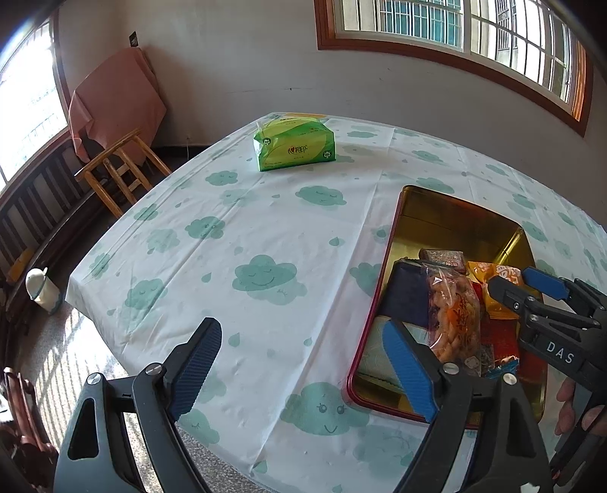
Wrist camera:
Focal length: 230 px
<question>Quick one: depth of the cloud-print worktop near (266, 227)? No need to be exact.</question>
<answer>29 cm from the camera.</answer>
<question>Which one's nearer, the spot at (418, 409) or the spot at (467, 186)?</question>
<answer>The spot at (418, 409) is nearer.</answer>
<question>Find the distance between the spot at (412, 148) and the camera. No need to be exact.</question>
<answer>The spot at (412, 148) sits about 42 cm away.</answer>
<question>Distance from the cloud-print worktop near (266, 227) to the spot at (116, 238)? No need to be exact.</question>
<answer>Roughly 28 cm in a straight line.</answer>
